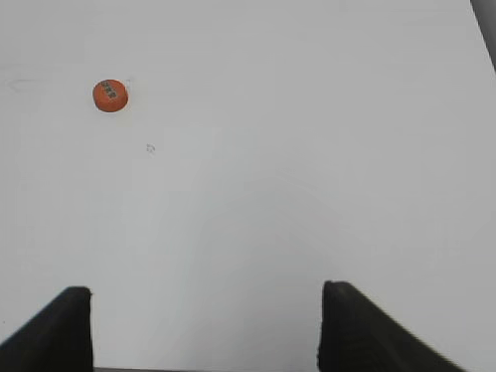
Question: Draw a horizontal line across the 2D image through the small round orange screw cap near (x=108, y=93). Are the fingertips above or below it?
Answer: In the 2D image, the fingertips are below the small round orange screw cap near (x=108, y=93).

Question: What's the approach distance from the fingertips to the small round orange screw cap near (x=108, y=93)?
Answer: Something like 33.6 centimetres.

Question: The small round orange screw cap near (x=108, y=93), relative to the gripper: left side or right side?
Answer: Left, as far as I can tell.

